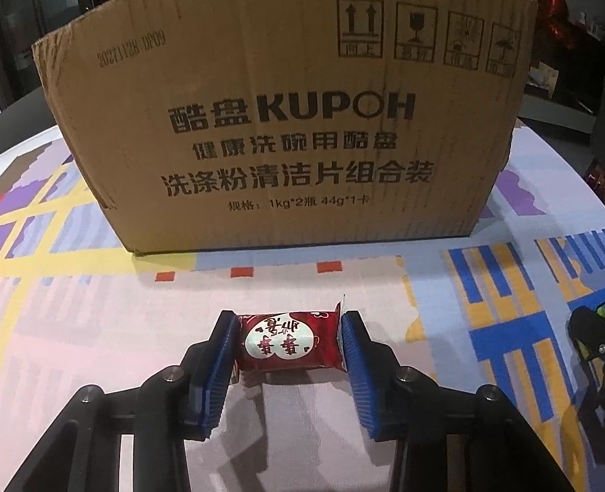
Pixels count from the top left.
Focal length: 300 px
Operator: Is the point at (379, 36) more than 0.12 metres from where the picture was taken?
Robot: No.
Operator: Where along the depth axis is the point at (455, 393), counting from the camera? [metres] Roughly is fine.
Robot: 0.07 metres.
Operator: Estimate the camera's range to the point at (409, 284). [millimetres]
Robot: Around 156 millimetres.
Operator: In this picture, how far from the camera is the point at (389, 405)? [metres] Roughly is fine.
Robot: The point at (389, 405) sits about 0.06 metres away.
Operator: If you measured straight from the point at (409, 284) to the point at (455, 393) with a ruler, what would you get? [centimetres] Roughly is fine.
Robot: My estimate is 9 centimetres.
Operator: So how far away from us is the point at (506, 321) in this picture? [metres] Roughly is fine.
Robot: Estimated at 0.13 metres.
